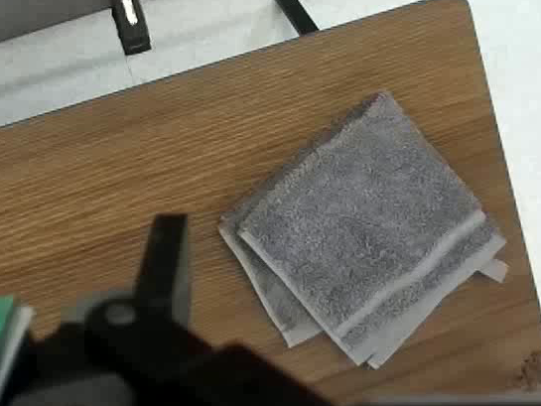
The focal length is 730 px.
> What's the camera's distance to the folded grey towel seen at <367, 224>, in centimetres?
Close to 62.2 centimetres.
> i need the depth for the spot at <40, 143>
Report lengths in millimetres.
That's 568 millimetres.
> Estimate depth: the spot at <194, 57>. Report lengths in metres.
1.259 metres or so.
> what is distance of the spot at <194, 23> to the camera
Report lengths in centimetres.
The camera is 125.2 centimetres from the spot at <194, 23>.
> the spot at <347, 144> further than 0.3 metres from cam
Yes
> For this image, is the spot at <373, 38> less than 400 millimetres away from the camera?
No
